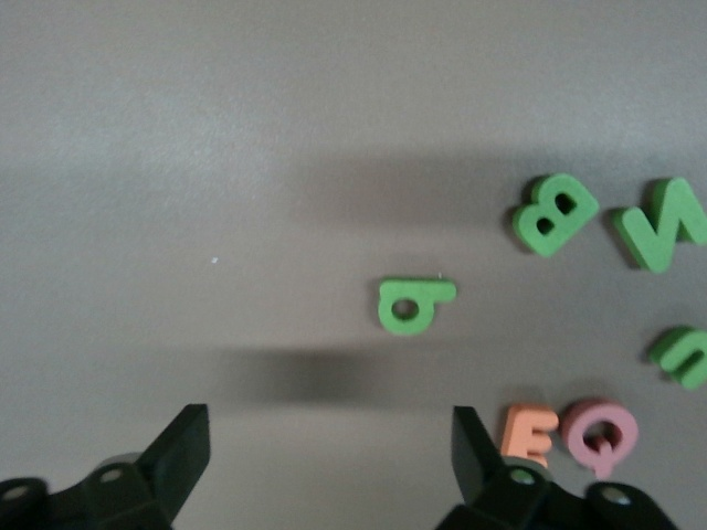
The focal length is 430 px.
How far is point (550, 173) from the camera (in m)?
0.18
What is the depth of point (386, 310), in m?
0.18
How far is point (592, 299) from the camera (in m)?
0.19
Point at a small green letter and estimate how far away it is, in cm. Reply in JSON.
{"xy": [546, 223], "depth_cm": 18.1}
